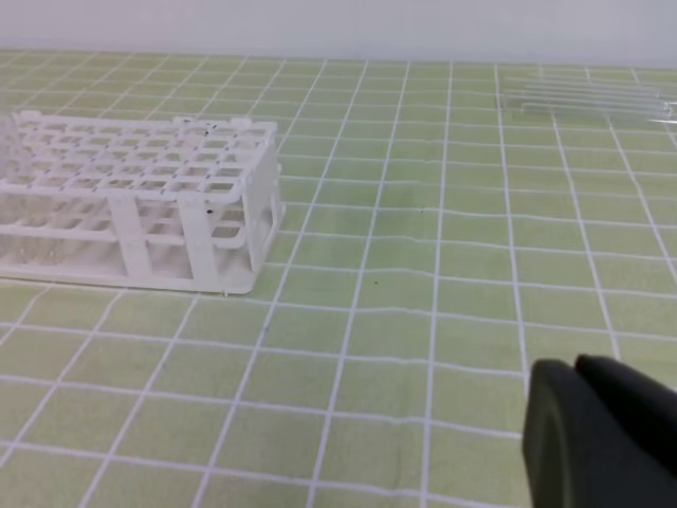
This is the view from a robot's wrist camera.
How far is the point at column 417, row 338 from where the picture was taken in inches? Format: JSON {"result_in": 14}
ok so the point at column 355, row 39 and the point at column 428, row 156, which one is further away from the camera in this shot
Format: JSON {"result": "point at column 355, row 39"}
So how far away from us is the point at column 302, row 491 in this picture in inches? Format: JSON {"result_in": 11}
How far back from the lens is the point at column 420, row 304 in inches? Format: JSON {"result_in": 15}
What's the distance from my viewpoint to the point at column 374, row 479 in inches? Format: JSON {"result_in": 11}
